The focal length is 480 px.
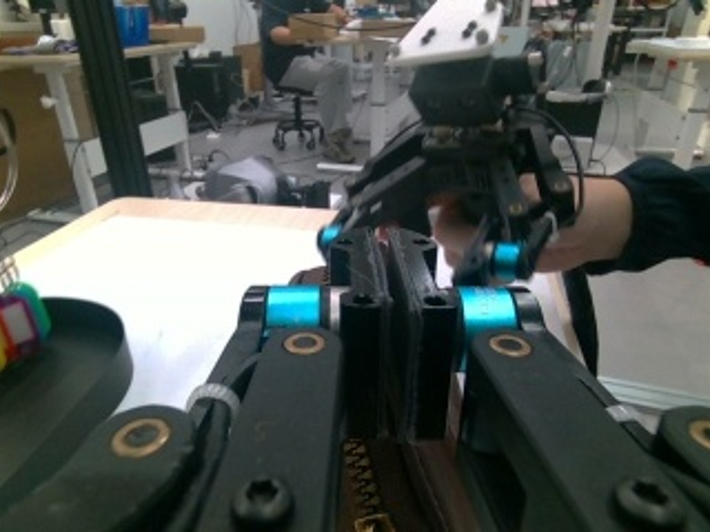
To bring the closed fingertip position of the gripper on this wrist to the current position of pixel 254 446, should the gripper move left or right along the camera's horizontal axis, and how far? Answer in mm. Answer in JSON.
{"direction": "left", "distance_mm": 17}

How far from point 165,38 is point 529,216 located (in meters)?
2.576

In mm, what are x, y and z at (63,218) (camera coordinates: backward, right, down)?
(-2155, -1343, -220)

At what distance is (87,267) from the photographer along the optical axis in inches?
18.40

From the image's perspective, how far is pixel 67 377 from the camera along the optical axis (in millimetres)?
321

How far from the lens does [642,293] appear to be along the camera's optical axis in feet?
5.662

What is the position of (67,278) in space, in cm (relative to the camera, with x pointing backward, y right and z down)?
(-44.7, -27.4, 1.2)

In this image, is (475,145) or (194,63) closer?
(475,145)

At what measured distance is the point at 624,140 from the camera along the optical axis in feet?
10.492

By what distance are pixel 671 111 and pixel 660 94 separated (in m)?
0.307

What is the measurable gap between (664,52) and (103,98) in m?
2.835

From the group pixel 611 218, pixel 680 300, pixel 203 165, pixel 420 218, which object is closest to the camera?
pixel 420 218

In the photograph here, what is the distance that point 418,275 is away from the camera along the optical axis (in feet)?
0.312

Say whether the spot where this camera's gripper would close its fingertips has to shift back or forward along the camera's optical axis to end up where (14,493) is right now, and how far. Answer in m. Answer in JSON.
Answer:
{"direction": "forward", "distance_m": 0.109}

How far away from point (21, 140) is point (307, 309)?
260.9cm

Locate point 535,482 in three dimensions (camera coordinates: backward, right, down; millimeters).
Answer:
(-55, 21, 25)

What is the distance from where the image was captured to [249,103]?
411.6 cm

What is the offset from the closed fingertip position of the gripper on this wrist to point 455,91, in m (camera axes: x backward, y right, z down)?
(-0.111, 0.041, -0.088)

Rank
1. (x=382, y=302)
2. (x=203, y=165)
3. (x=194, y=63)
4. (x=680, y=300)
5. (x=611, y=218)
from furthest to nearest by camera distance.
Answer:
(x=194, y=63) → (x=203, y=165) → (x=680, y=300) → (x=611, y=218) → (x=382, y=302)

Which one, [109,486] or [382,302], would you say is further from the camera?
[382,302]

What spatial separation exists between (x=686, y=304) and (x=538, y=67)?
70.26 inches

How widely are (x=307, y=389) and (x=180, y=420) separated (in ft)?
0.054

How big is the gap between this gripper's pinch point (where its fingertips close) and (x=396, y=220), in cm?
15.1

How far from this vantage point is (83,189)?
200.5 centimetres

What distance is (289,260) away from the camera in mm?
479

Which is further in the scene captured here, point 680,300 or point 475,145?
point 680,300

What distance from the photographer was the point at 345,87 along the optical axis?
121.98 inches
